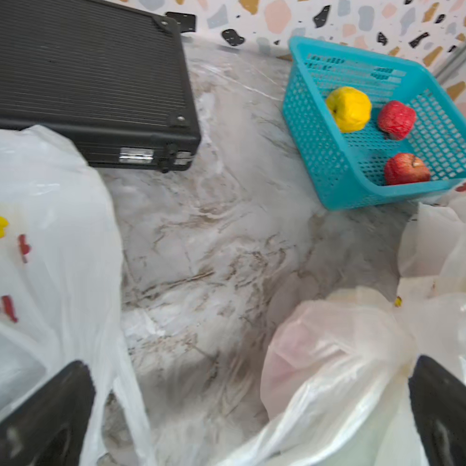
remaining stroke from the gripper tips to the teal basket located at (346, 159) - 11.1 inches.
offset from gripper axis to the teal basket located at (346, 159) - Right: 4.3 inches, down: 1.8 inches.
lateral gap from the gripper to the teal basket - Right: 4.3 inches.
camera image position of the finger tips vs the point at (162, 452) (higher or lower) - Higher.
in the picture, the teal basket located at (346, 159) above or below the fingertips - Above.
